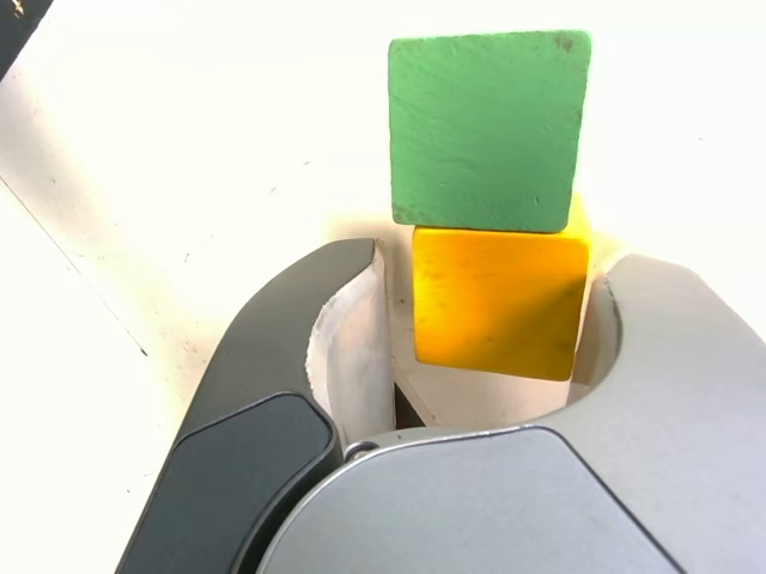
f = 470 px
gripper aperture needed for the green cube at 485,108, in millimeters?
Around 39 mm

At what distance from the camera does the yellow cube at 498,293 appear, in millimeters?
Around 112 mm

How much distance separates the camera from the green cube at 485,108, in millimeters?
Around 96 mm

